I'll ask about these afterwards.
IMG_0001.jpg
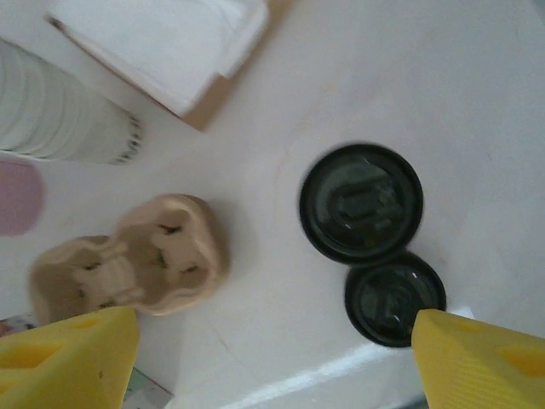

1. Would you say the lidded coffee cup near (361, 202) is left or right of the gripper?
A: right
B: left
A
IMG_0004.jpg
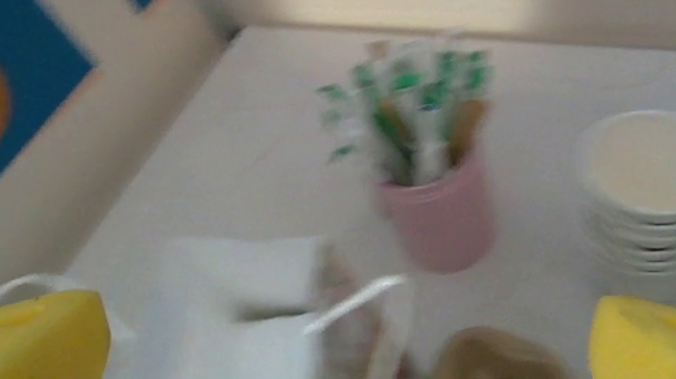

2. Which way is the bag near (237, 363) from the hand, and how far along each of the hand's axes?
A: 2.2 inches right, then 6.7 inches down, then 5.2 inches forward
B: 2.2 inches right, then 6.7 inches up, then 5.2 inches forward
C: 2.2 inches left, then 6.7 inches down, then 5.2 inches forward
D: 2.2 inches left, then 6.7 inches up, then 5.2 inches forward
C
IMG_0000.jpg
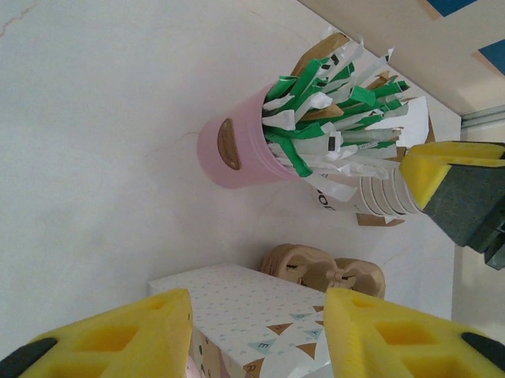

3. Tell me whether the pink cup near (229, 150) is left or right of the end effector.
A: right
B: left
B
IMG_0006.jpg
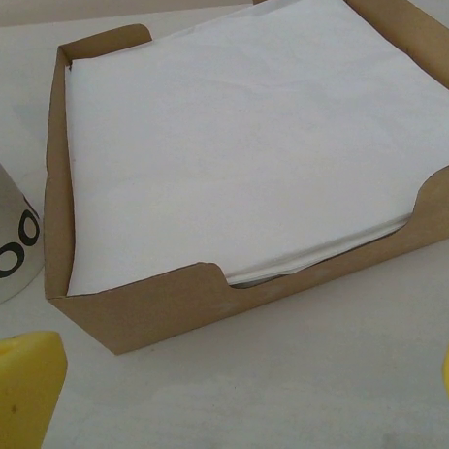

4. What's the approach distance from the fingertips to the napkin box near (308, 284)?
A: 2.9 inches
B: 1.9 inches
A
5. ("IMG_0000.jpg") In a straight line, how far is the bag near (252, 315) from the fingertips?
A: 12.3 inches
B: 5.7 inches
B
